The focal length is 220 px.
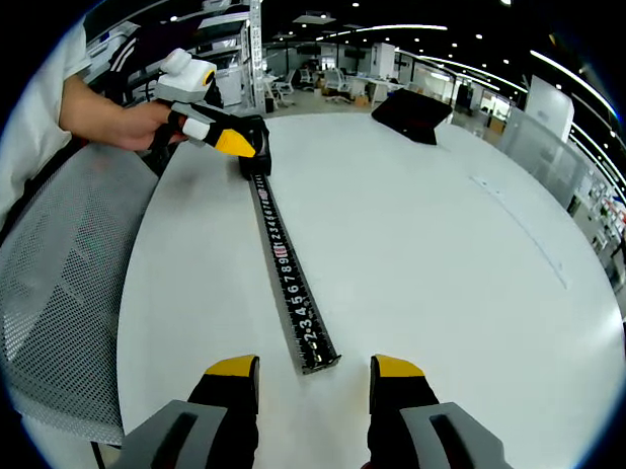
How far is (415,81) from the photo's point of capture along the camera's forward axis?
13.240ft

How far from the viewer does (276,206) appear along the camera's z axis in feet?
0.80

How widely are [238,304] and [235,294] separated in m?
0.01

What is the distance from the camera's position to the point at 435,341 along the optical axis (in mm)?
134

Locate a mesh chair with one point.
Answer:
(60, 286)

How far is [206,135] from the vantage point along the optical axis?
0.20m

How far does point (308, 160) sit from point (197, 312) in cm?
28.7

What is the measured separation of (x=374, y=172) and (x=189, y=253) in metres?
0.28

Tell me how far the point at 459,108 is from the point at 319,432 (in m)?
6.57

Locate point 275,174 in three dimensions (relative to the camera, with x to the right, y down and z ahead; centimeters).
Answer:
(-5.8, -9.2, 31.6)

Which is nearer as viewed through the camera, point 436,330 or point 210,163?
point 436,330

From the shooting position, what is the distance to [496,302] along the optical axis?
0.15 m

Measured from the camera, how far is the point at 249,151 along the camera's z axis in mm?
227

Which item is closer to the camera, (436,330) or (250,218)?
(436,330)

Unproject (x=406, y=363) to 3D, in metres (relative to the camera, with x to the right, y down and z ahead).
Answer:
(0.045, 0.061, 0.082)

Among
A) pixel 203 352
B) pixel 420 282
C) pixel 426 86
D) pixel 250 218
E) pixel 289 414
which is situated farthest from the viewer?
pixel 426 86

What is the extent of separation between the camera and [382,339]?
0.458ft

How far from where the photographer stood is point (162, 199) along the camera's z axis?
0.940 ft
